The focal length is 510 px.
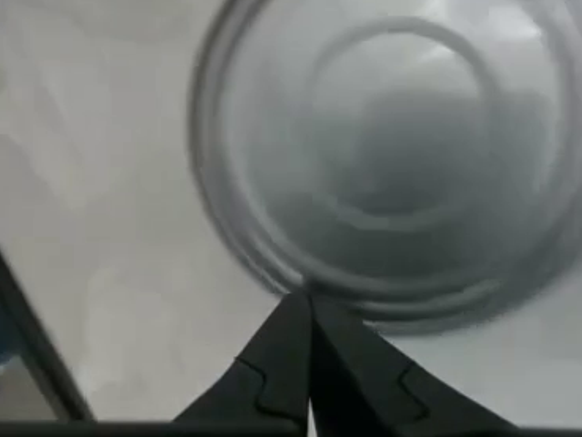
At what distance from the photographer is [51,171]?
6.17 inches

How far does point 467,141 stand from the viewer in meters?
0.127

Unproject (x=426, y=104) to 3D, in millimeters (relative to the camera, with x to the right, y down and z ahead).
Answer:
(33, -28, 128)

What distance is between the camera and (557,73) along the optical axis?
0.396ft

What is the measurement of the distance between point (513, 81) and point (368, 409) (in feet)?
0.296

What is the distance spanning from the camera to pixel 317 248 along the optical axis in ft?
0.462

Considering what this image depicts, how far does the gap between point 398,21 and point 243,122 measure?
0.047m

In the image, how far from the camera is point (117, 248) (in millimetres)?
155

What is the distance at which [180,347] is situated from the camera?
154 mm

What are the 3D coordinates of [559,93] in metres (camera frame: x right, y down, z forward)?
(0.062, -0.029, 0.121)

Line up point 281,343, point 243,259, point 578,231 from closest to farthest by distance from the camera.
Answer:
point 281,343, point 578,231, point 243,259

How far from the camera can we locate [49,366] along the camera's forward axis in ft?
0.554

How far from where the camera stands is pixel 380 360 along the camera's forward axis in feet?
0.245

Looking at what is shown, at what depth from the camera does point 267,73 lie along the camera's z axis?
136mm

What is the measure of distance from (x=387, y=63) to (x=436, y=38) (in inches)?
0.49

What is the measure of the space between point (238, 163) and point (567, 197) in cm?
8.3

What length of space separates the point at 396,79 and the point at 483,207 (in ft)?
0.125

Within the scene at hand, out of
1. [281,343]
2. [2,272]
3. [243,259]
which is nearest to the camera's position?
[281,343]

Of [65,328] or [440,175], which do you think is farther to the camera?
[65,328]

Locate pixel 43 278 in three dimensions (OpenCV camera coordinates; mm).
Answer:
(-82, 20, 163)

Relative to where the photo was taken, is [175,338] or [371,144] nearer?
[371,144]

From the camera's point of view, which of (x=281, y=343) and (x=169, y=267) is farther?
(x=169, y=267)
